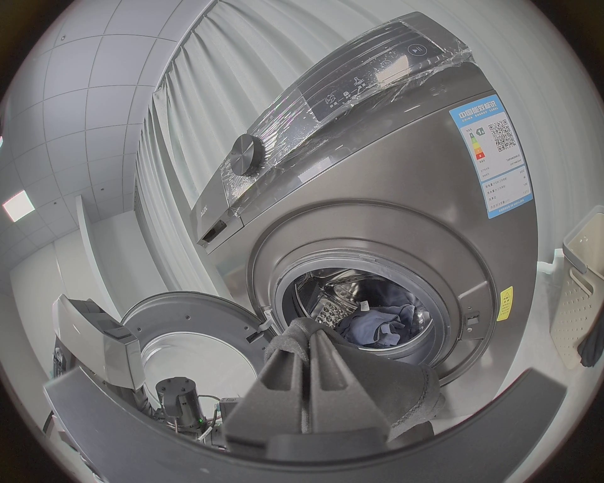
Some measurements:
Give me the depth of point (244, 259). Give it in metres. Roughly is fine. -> 0.32
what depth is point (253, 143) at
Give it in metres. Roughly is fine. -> 0.19
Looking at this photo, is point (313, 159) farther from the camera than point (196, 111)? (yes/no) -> no
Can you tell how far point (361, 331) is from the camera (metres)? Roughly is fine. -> 0.41
